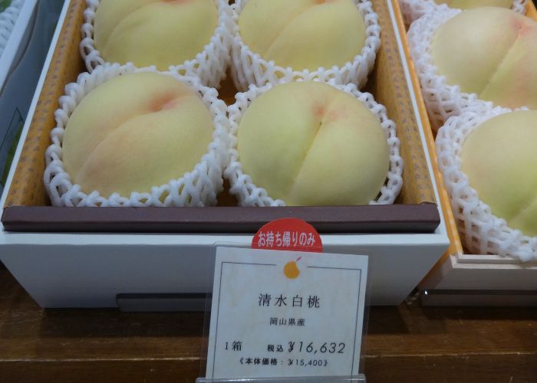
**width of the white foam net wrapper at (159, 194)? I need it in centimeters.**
10.9 cm

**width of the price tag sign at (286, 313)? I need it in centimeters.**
7.7 cm

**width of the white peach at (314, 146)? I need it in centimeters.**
9.3 cm

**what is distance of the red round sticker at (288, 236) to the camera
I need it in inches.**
14.8 in

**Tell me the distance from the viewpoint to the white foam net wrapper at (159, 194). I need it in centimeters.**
43.4 cm

